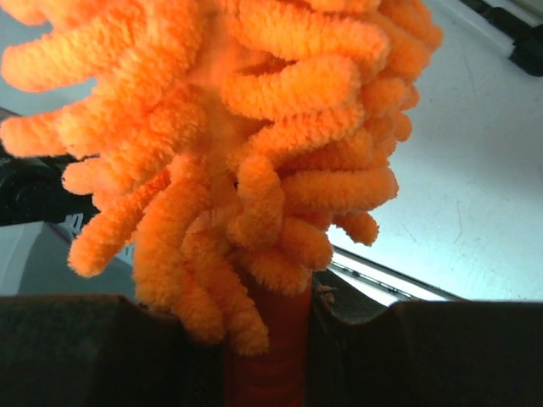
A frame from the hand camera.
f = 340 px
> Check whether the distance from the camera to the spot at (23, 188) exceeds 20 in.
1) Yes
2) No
2)
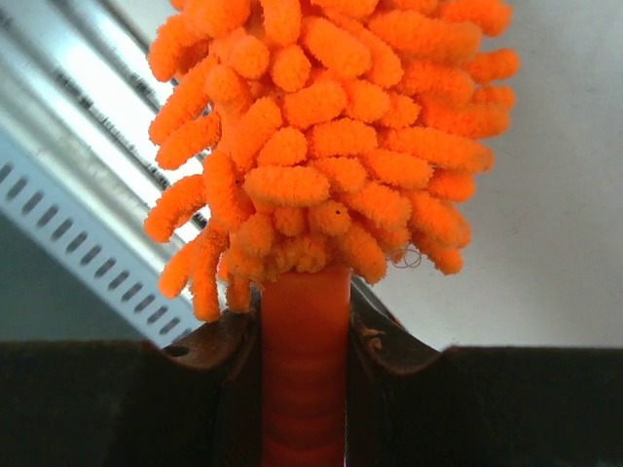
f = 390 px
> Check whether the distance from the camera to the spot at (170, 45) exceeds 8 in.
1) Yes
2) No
2)
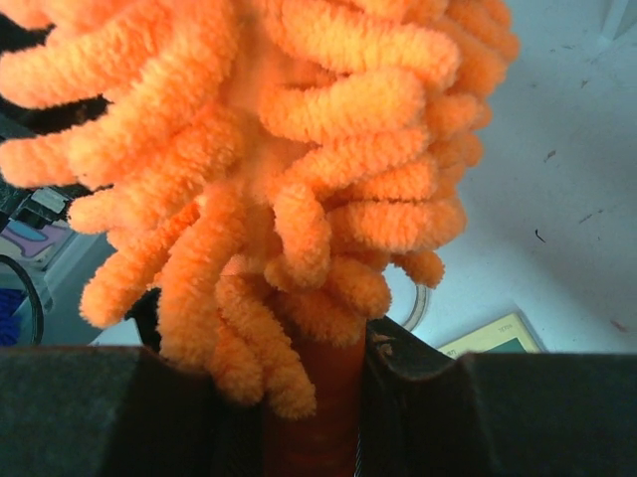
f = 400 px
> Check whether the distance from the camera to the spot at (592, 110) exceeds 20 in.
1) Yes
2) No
2)
